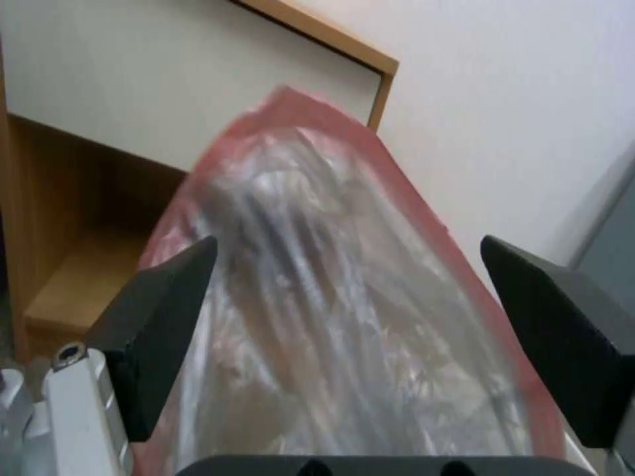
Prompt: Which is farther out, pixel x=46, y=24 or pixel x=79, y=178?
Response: pixel x=79, y=178

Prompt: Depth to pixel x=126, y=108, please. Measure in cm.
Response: 33.6 cm

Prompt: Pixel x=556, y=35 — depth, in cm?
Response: 70.7 cm

